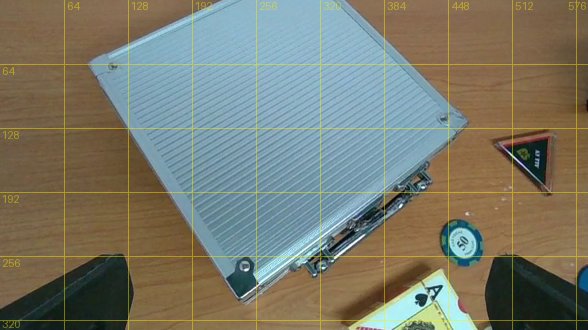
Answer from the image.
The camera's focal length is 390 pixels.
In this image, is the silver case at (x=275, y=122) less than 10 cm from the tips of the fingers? Nope.
